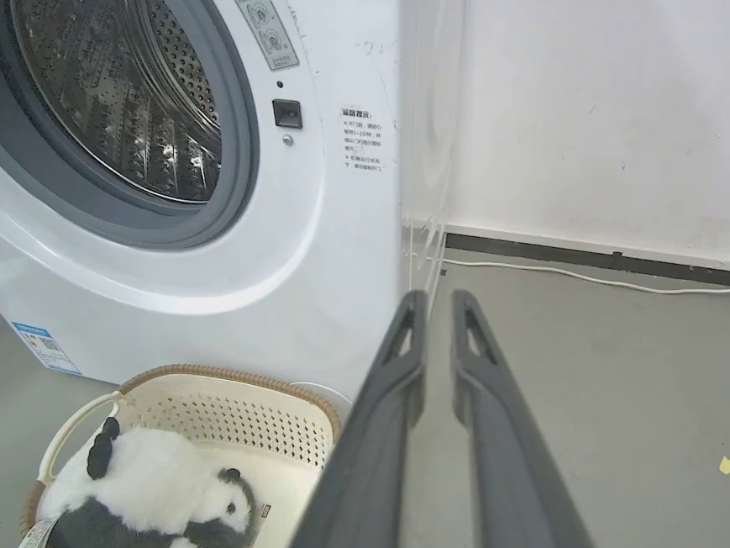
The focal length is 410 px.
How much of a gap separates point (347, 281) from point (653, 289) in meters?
0.799

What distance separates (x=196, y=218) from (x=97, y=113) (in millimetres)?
265

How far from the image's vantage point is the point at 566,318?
82.1 cm

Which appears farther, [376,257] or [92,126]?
[92,126]

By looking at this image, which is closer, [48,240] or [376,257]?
[376,257]

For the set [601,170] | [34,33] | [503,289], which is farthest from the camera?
[503,289]

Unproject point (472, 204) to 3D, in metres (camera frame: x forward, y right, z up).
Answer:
(0.890, 0.232, 0.152)

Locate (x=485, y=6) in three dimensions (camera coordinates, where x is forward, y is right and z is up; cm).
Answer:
(70.6, 20.1, 44.9)

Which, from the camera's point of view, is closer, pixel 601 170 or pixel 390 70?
pixel 390 70

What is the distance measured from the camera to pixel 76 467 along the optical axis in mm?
458

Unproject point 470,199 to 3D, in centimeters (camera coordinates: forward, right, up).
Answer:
(88.8, 22.5, 16.3)

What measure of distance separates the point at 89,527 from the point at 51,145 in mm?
445

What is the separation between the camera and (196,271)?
518 mm

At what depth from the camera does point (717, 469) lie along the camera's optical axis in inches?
21.51

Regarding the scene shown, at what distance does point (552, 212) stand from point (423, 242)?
46.2 cm

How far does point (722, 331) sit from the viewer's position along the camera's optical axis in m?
0.763

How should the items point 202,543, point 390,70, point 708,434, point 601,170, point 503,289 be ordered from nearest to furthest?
point 390,70
point 202,543
point 708,434
point 601,170
point 503,289

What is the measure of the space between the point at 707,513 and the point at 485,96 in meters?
0.785

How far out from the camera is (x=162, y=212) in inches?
22.39

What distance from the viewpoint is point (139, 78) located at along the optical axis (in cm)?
61.3

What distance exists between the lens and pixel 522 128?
78.7 centimetres

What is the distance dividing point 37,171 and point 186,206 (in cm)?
15.7

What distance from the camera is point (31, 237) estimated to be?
578 millimetres
